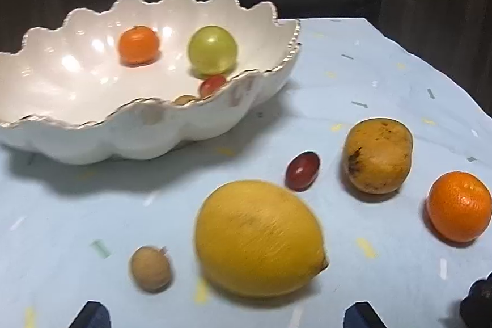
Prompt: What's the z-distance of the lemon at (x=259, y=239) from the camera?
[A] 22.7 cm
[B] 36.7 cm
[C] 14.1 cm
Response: C

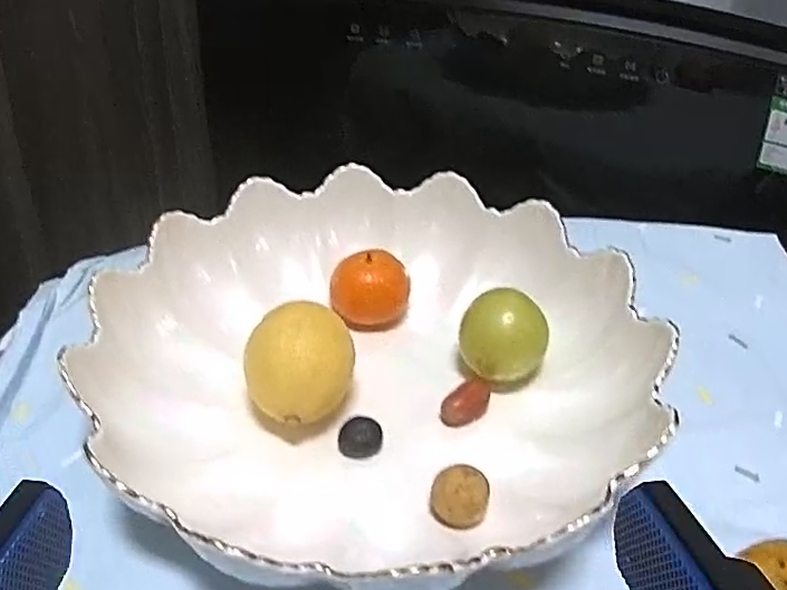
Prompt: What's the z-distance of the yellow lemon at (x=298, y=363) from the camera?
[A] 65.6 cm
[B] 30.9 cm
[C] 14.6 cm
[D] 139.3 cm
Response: B

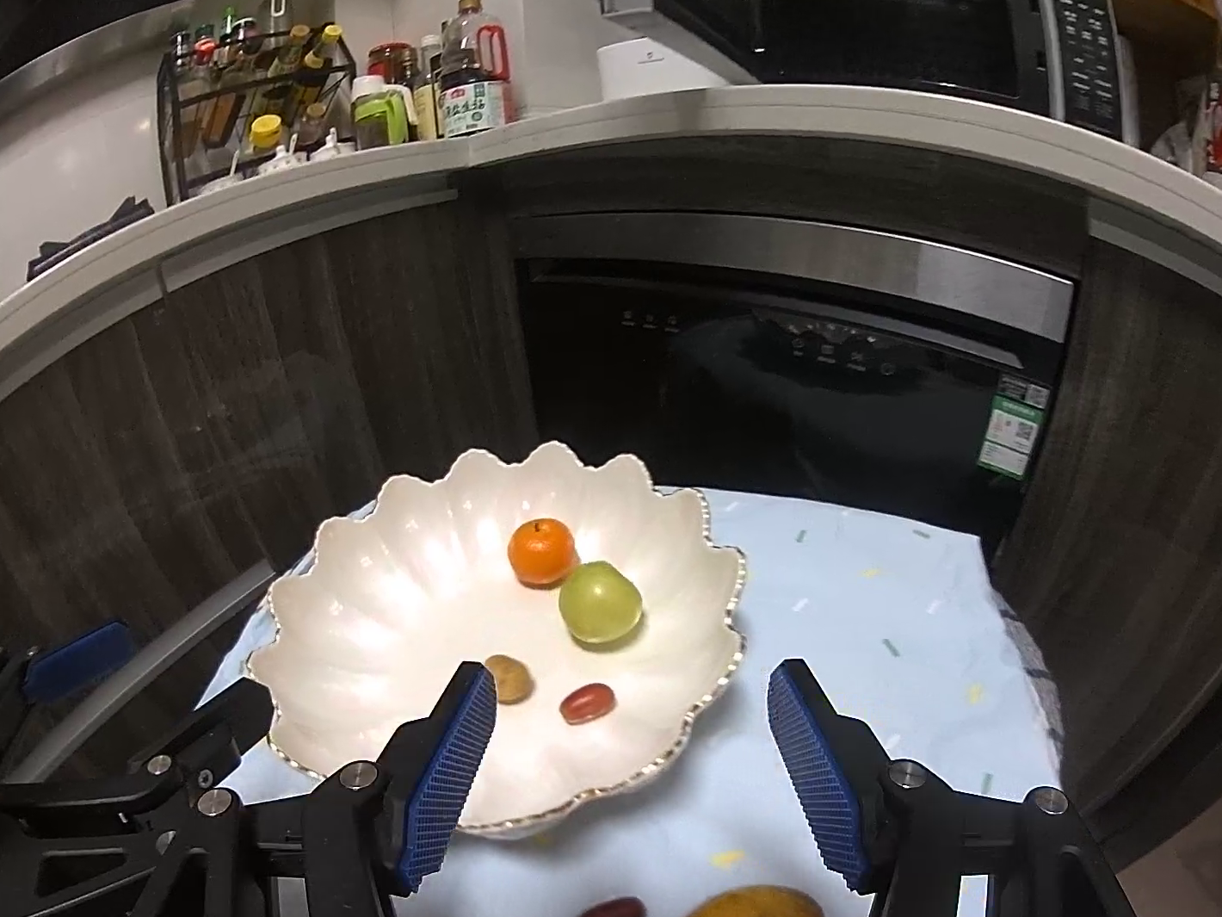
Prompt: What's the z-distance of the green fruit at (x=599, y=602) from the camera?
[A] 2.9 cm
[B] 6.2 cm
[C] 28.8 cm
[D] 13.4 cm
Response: C

